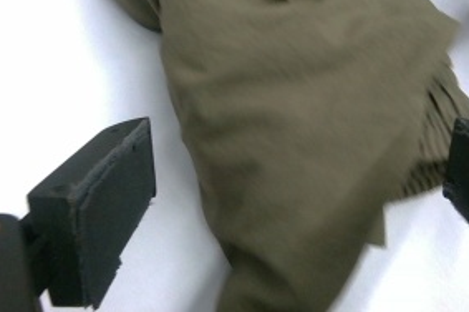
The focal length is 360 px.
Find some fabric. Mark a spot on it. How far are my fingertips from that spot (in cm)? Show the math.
Where the fingertips would meet: pixel (299, 136), depth ≈ 11.4 cm
Fabric: pixel (299, 95), depth ≈ 12.2 cm
Forward = object depth - fingertip depth = 12.2 - 11.4 = 0.8 cm
Right of the fingertips ≈ 0.1 cm
Down from the fingertips ≈ -1.3 cm
Distance = √(forward² + right² + down²) = √(0.8² + 0.1² + (-1.3)²) = 1.5 cm
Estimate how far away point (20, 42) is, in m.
0.19
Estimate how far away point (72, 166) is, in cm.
7.1
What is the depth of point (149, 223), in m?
0.15
